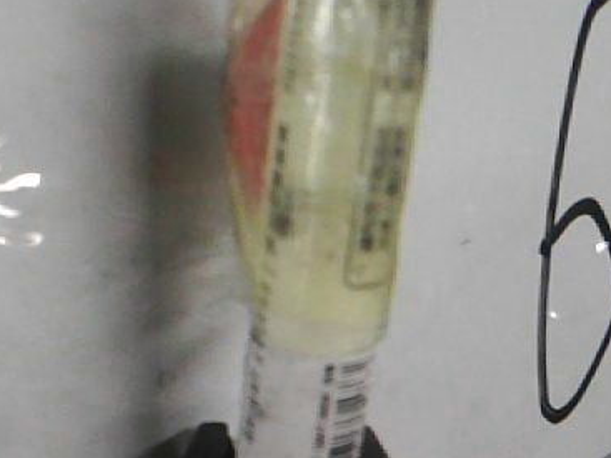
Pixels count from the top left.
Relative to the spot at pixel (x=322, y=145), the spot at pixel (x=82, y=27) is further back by 20 mm.
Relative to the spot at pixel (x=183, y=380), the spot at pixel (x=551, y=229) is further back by 66 mm.
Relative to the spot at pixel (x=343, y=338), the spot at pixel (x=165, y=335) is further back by 34 mm.
